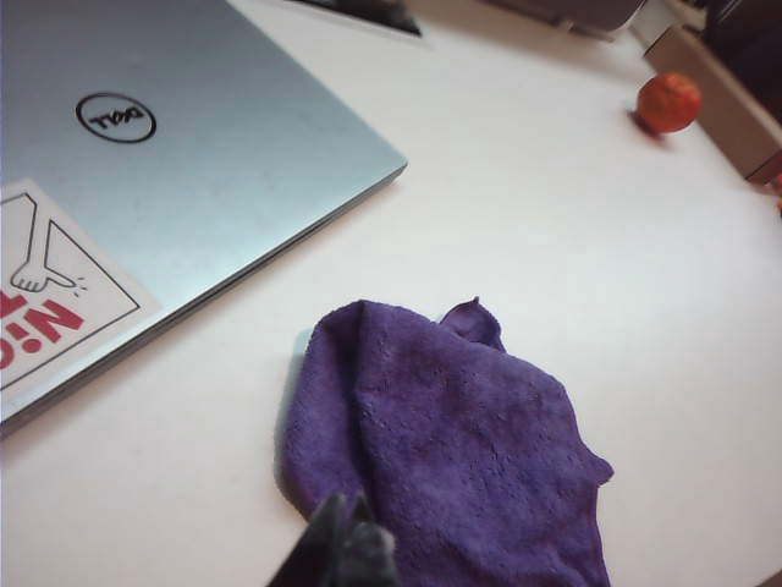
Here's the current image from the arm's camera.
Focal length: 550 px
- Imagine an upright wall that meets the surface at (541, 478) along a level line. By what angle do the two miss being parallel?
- ~75°
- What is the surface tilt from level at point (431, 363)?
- ~34°
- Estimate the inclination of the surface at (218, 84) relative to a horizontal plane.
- ~1°
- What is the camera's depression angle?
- ~44°
